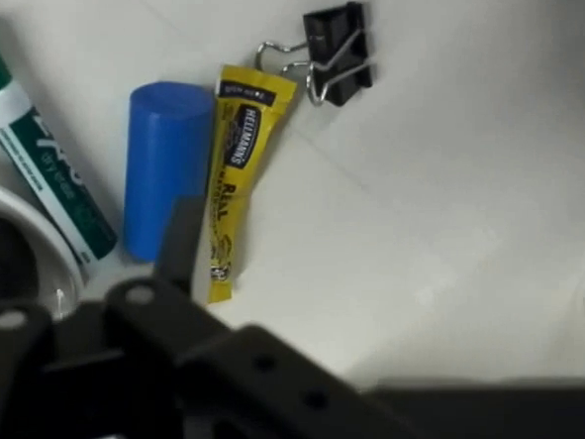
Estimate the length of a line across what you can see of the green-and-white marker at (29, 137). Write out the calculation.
Physical size ≈ 1.7 cm
Opposite edges: (4, 153), (46, 127)
Size in pixels = sqrt((46 - 4)^2 + (153 - 127)^2) = 49 px
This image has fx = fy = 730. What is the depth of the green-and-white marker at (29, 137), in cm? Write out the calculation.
Depth = focal length * physical size / size in pixels = 730 * 1.7 / 49 = 25.3 cm
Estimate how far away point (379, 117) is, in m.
0.281
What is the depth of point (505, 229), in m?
0.317
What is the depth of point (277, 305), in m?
0.317
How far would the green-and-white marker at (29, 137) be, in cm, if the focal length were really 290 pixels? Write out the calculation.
Depth = focal length * physical size / size in pixels = 290 * 1.7 / 49 = 10.1 cm
